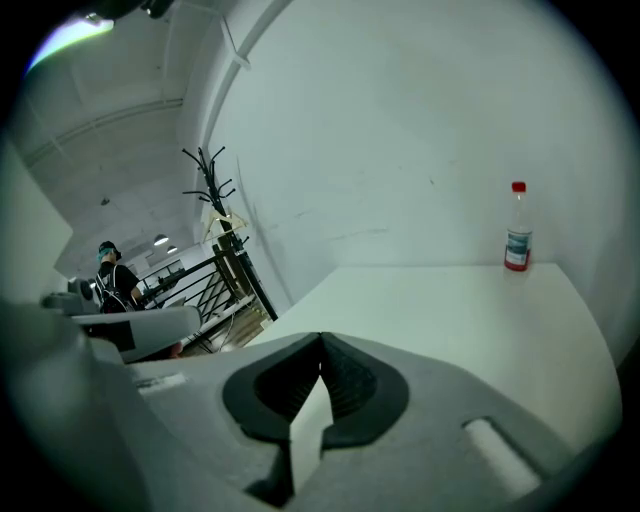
Estimate depth: the surface at (399, 305).
A) 14 in
B) 8 in

A) 14 in

Could you work out the distance between the surface at (382, 153) and the surface at (399, 305)?
A) 18 in
B) 34 in
C) 65 in

A) 18 in

Please report the distance between the lens and the surface at (382, 153).
A) 27 in
B) 16 in

B) 16 in

